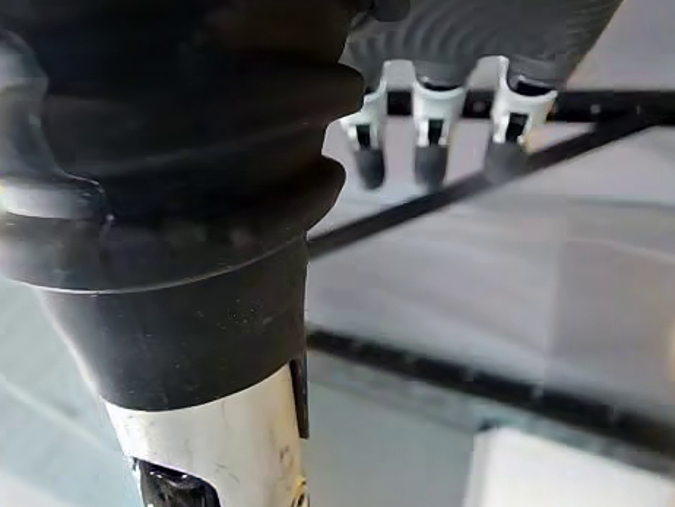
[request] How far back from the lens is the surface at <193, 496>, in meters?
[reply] 0.082 m
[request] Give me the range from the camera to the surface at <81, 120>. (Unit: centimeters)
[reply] 4.7 cm
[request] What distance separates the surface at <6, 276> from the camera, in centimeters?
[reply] 6.1 cm
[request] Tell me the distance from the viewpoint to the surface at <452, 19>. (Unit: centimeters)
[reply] 9.8 cm
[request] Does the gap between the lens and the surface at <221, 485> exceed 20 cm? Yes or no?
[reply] no
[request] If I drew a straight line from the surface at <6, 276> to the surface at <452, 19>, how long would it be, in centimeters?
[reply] 9.7 cm
